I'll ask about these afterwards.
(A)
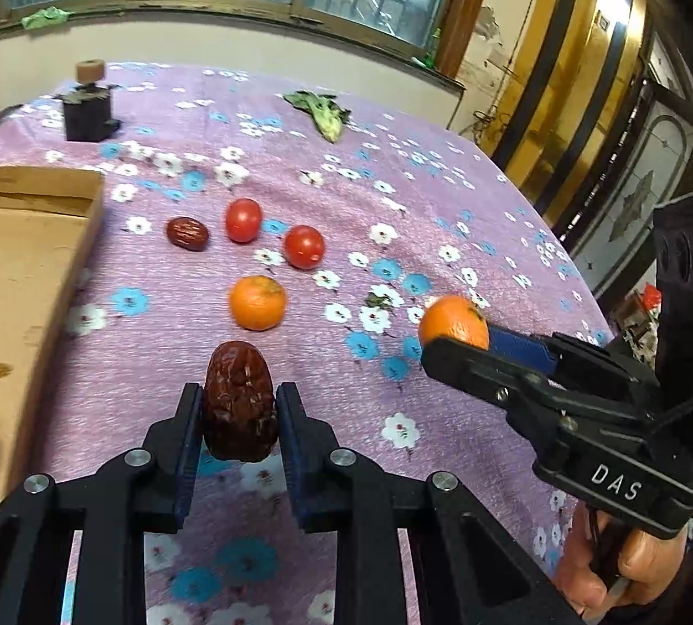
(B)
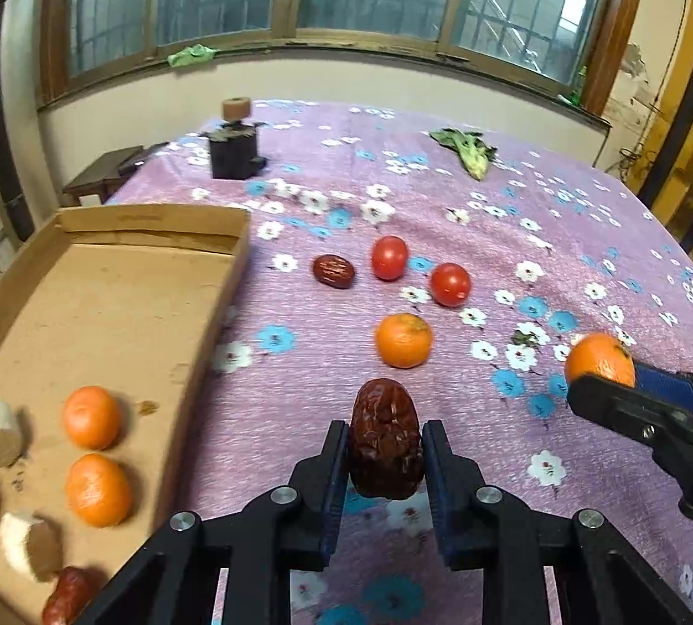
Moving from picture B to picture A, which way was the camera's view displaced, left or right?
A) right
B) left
A)
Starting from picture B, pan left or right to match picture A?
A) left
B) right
B)
